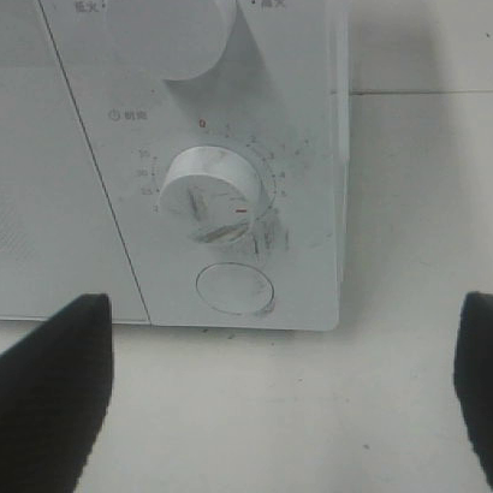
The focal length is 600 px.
To reach the round button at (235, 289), which way would the microwave at (125, 83) need to slide across the image, right or left?
right
To move the numbered dial at (171, 3) onto the spot where the microwave at (125, 83) is, which way and how far in camera left/right, up/down and forward/back? Report lengths in mm.
left 23, then down 17, then forward 39
Up or down in the image: which way must the round button move to reach the numbered dial?
up
If the robot picked up the round button and set it down at the numbered dial, would the object move farther from the camera or closer to the camera?
closer
